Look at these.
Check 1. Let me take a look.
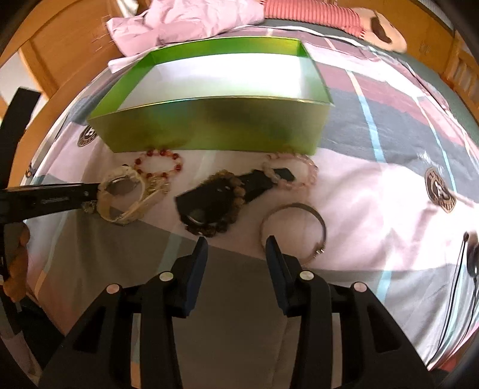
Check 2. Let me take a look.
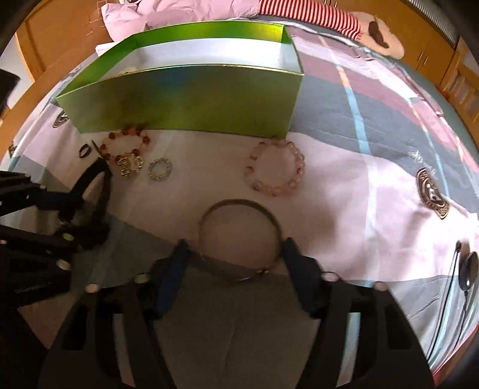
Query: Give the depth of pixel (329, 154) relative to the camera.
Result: The distance from the camera to pixel (329, 154) comes out to 15.7 cm.
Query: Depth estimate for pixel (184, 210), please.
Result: From the viewpoint of this photo, pixel (184, 210) is 13.4 cm away.
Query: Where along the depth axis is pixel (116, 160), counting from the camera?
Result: Pixel (116, 160) sits 15.3 cm from the camera.
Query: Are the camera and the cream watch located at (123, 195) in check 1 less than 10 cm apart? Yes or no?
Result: No.
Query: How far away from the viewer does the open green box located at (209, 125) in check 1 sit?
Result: As far as I can tell, the open green box located at (209, 125) in check 1 is 16.6 cm from the camera.
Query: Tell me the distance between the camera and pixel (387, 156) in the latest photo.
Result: In camera coordinates, pixel (387, 156) in the latest photo has a depth of 16.0 cm.
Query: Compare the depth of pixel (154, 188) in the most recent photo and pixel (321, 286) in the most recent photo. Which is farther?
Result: Seen from the camera, of pixel (154, 188) in the most recent photo and pixel (321, 286) in the most recent photo the further one is pixel (154, 188) in the most recent photo.
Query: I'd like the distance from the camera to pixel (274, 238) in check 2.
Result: The camera is separated from pixel (274, 238) in check 2 by 12.5 cm.
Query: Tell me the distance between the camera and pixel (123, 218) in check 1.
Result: The camera is separated from pixel (123, 218) in check 1 by 16.5 cm.
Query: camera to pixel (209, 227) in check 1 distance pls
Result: Pixel (209, 227) in check 1 has a depth from the camera of 15.0 cm.
